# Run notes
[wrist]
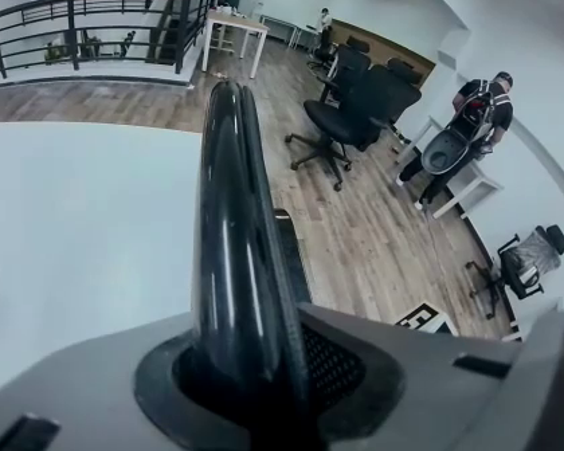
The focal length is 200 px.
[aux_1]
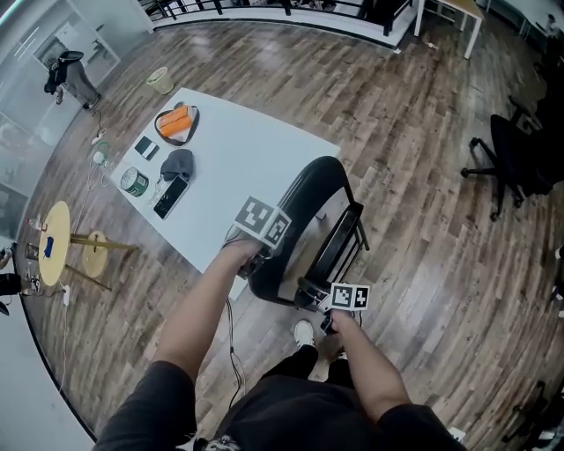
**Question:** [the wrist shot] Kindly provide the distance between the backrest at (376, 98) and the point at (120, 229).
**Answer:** 6 feet

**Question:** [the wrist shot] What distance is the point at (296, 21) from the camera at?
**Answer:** 15 feet

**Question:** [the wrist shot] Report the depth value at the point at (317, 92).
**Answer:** 10 feet

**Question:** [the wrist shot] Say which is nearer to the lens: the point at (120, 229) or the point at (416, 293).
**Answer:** the point at (120, 229)

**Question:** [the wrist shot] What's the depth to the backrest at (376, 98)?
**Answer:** 5 feet

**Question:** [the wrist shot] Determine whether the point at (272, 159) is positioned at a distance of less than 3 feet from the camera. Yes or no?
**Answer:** no

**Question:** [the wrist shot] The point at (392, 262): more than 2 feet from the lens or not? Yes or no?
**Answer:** yes

